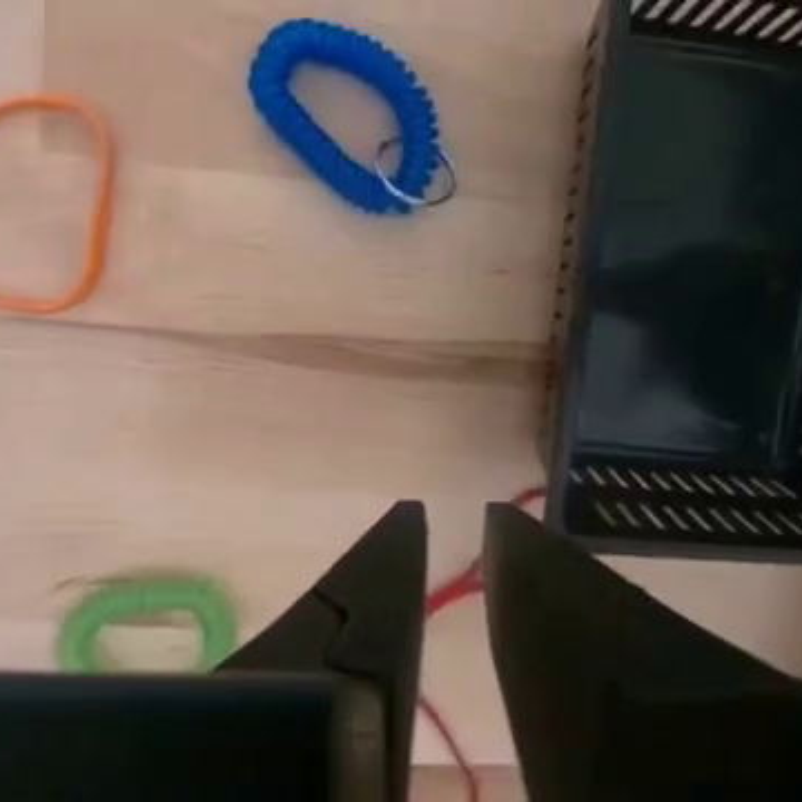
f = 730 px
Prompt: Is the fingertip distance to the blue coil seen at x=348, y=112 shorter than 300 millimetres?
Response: yes

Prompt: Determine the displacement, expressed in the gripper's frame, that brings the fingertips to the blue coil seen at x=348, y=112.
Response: 25 millimetres left, then 62 millimetres up, then 128 millimetres forward

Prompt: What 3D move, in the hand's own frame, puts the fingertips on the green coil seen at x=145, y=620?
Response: 88 millimetres left, then 83 millimetres down, then 89 millimetres forward

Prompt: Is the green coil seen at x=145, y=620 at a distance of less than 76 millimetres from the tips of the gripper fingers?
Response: no

